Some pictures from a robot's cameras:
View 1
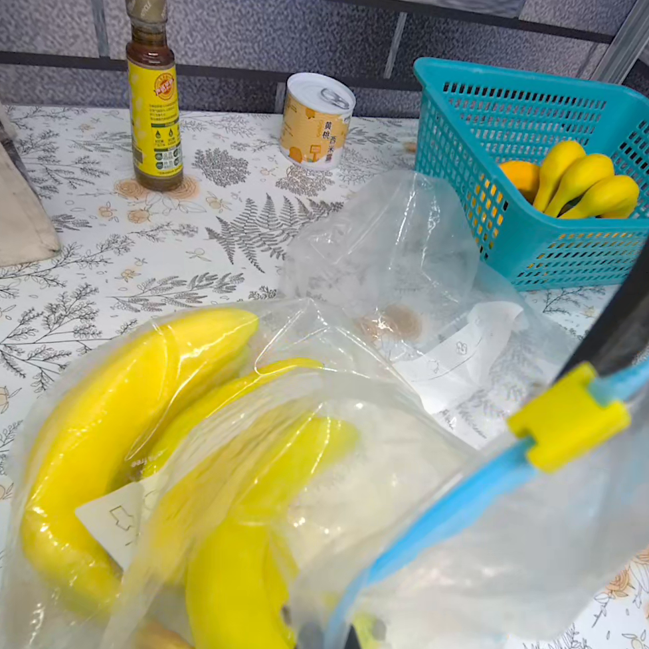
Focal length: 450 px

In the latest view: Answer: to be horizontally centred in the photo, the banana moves right.
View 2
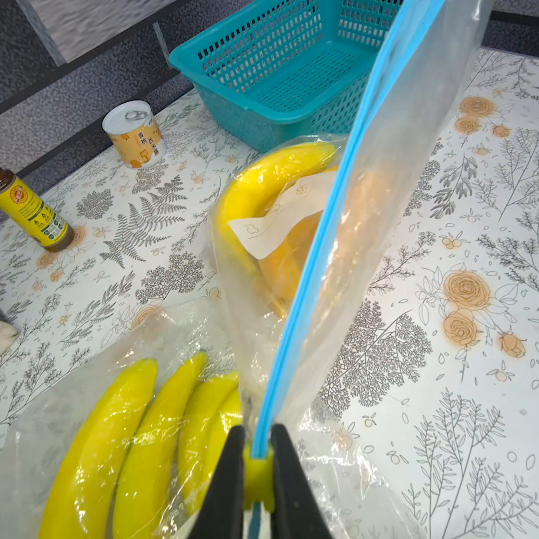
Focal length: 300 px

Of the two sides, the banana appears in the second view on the left.
